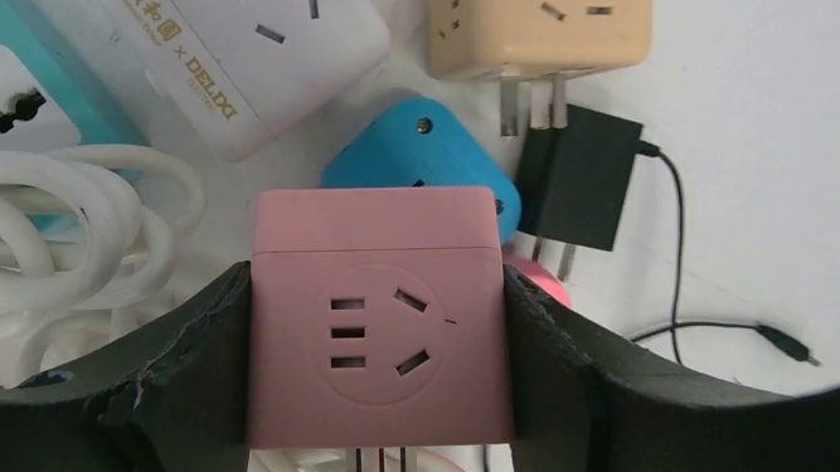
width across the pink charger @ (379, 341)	0.052m
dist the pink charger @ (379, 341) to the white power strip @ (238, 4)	0.097m
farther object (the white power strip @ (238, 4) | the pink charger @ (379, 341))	The white power strip
